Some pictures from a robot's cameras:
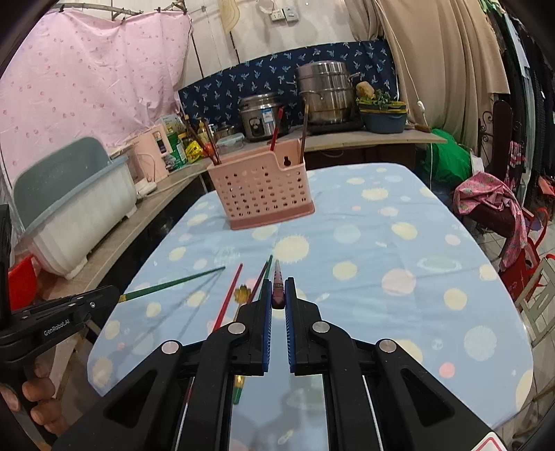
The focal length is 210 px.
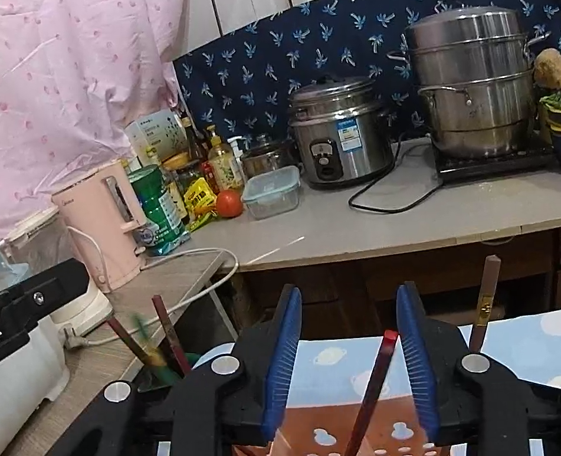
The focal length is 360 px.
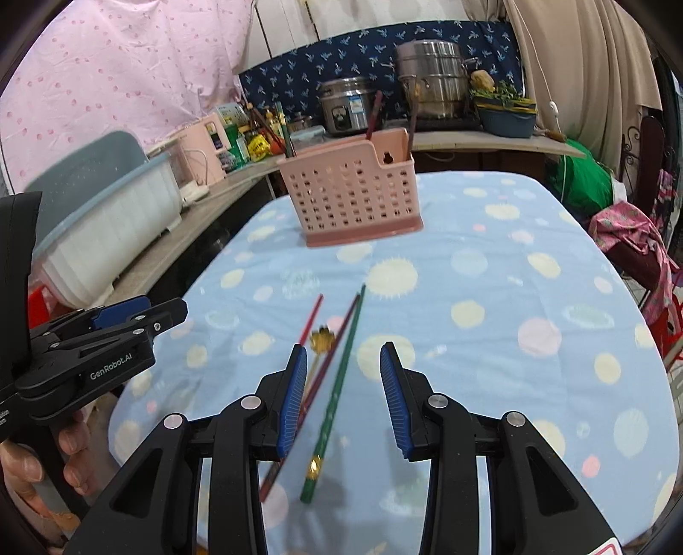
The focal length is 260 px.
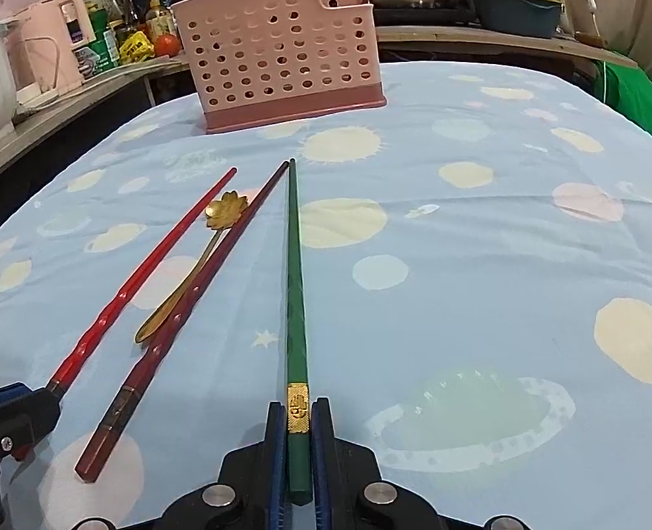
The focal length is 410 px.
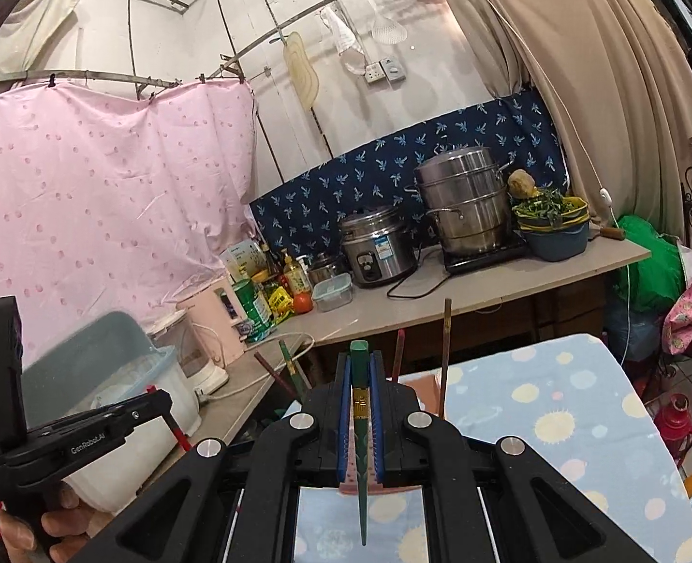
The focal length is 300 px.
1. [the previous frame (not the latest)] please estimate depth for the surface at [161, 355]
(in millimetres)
155
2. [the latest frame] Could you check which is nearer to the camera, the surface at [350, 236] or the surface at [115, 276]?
surface at [115, 276]
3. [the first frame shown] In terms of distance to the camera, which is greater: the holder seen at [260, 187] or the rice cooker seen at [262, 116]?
rice cooker
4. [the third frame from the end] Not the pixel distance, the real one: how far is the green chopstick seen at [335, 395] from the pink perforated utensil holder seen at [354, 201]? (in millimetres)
261
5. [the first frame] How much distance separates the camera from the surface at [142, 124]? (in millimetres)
894
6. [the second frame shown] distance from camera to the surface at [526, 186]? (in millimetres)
613
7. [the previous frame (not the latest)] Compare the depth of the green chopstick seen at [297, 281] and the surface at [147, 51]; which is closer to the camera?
green chopstick seen at [297, 281]
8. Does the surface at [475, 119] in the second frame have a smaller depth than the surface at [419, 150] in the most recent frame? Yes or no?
Yes
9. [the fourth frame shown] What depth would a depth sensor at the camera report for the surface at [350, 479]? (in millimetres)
76
